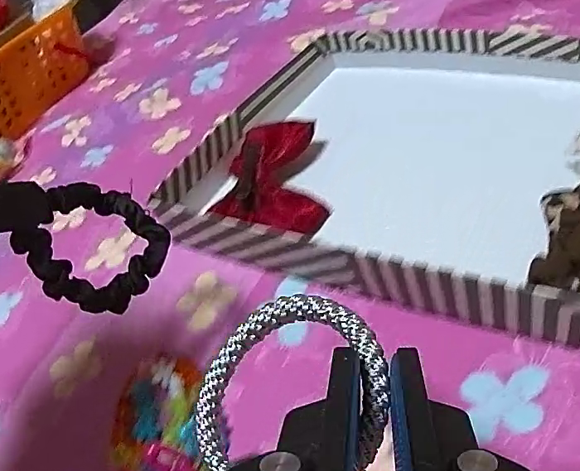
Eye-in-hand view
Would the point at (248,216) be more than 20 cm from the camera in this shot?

yes

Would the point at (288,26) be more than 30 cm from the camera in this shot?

yes

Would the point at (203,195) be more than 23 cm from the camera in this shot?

yes

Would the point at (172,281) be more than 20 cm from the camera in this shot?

yes

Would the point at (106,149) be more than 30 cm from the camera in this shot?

yes

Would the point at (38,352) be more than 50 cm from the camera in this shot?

no

